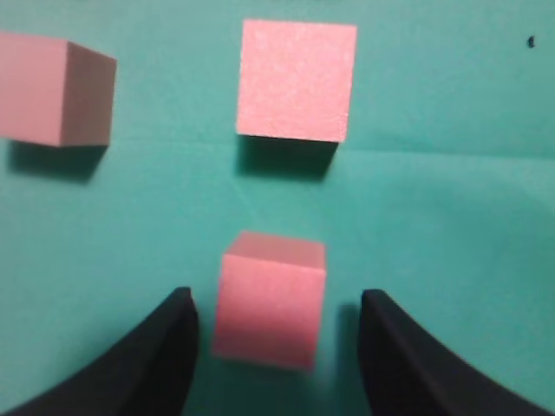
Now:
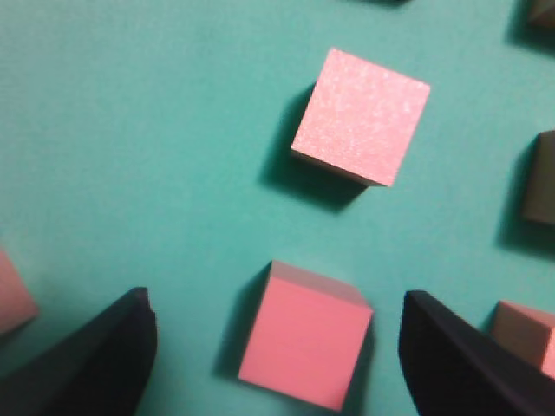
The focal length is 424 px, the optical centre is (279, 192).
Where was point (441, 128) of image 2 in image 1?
out of view
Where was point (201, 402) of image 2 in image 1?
[0, 210]
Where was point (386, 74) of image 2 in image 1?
moved
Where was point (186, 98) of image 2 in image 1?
out of view
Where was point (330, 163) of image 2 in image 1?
moved
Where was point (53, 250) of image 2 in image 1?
out of view
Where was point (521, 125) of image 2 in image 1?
out of view
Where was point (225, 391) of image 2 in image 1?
[19, 195]
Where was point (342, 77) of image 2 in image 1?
moved
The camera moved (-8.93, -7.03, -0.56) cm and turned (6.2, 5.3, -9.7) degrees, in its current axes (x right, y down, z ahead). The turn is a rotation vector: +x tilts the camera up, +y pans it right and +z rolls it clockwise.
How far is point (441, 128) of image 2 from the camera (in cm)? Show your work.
In image 1: out of view, so can't triangulate
Estimated depth: about 15.1 cm
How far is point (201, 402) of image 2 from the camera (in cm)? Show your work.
In image 1: (0, 210)
Lens distortion: small
Without the rotation = (0, 210) rotated by (-6.2, -5.3, 9.7) degrees = (-64, 204)
Parallax in x = -64 - 201 = -265 px
Pixels from centre = -64 - 279 = -343 px
Depth = (focal length * move right - pixels from centre * move ahead) / parallax = (424 * (-8.93) - (-343) * (-0.56)) / (-265) = (-3786.32 - 192.08) / (-265) = -3978.4 / (-265) = 15.0 cm
